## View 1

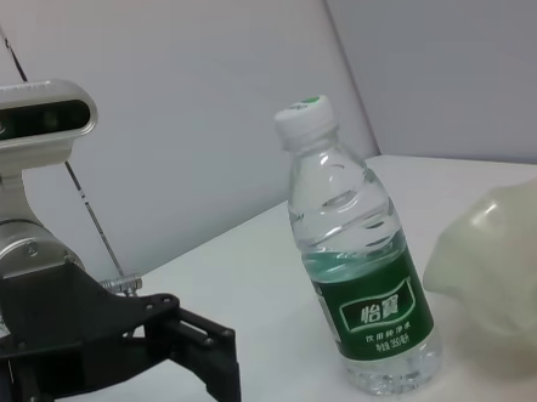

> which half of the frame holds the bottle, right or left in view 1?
right
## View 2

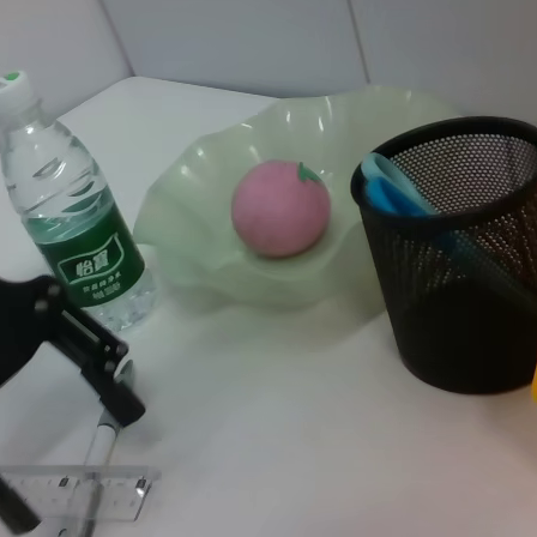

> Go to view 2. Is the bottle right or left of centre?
left
